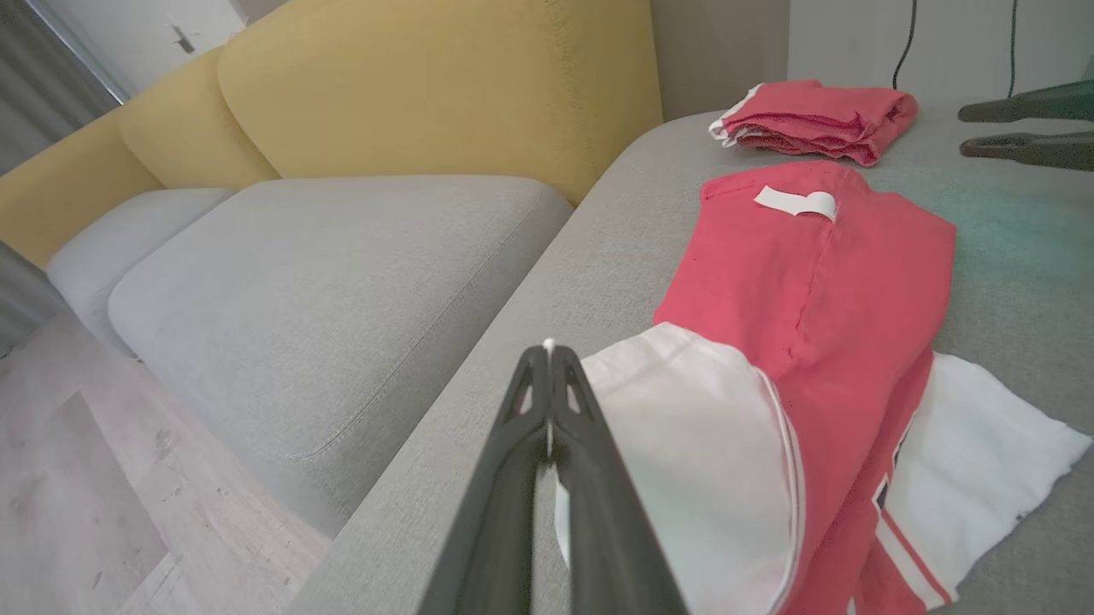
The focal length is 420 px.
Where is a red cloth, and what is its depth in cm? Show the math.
Pixel: (799, 116)
Endpoints: (736, 106), (904, 131)
Size in pixels = sqrt((904 - 736)^2 + (131 - 106)^2) = 170 px
Physical size: about 16.1 cm
Distance from the camera = focal length * physical size / size in pixels = 420 * 16.1 / 170 = 39.8 cm
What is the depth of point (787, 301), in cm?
27.1
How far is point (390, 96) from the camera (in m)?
0.76
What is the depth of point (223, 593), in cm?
72.0
